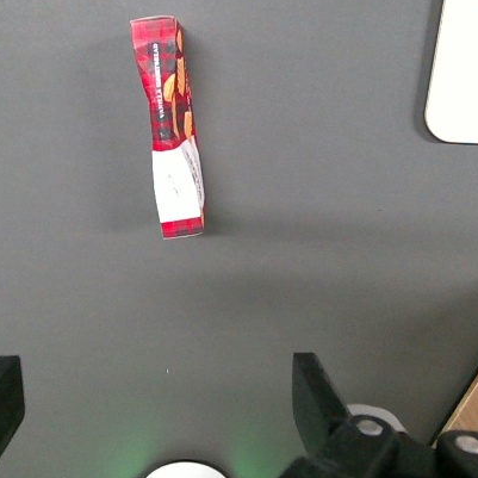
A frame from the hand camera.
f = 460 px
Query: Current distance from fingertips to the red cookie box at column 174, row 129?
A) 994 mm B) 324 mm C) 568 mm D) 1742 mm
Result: B) 324 mm
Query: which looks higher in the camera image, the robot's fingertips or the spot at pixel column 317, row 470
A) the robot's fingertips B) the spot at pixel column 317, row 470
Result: A) the robot's fingertips
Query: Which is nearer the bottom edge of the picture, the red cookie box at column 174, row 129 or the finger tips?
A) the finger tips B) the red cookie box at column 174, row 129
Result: A) the finger tips
